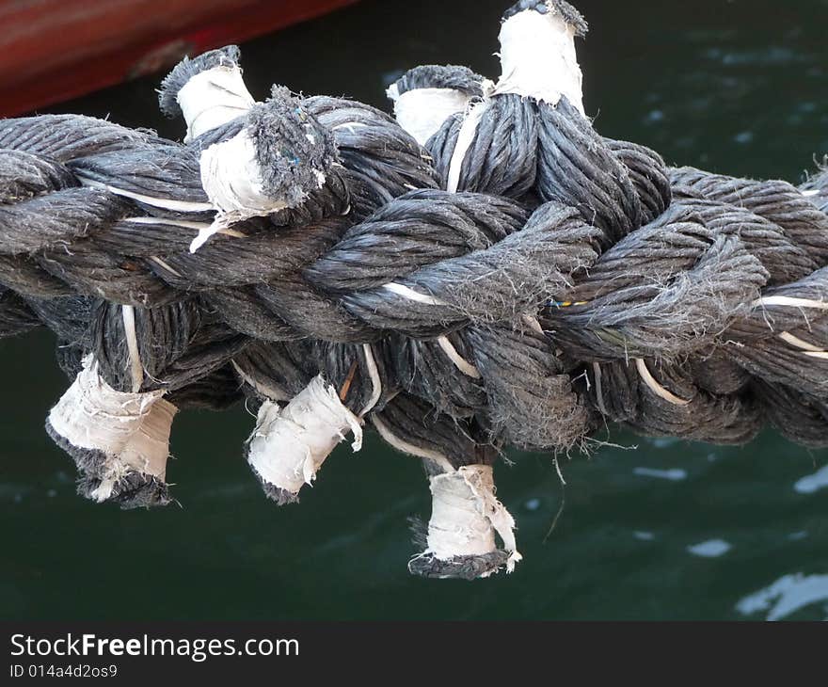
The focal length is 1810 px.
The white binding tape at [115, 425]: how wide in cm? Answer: 4.8
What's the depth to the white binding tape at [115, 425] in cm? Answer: 73.4
